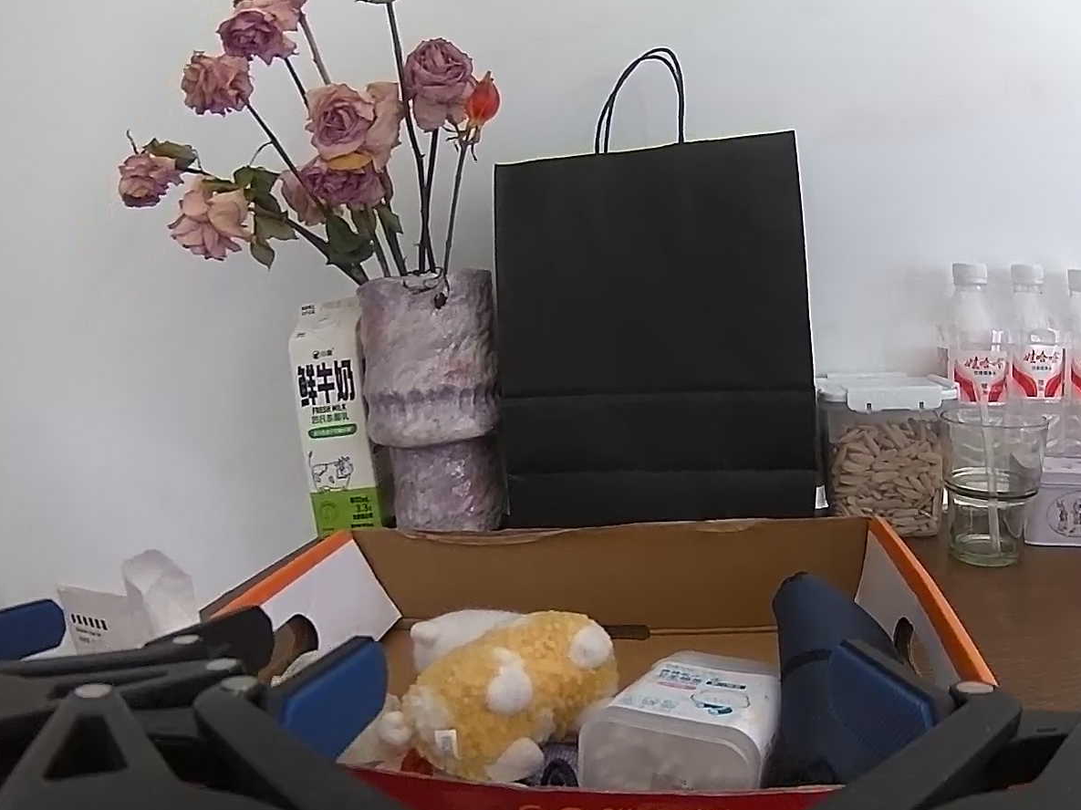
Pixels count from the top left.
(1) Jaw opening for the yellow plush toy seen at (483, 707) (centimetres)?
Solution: Around 5 centimetres.
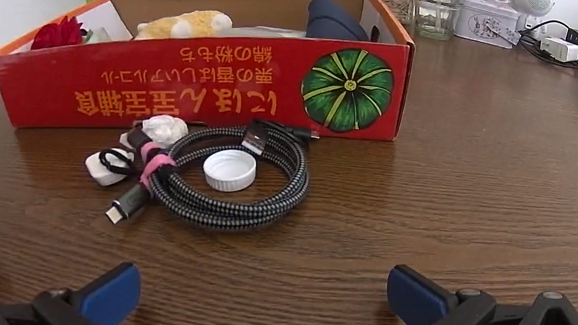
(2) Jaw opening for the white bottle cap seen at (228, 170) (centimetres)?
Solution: Around 3 centimetres.
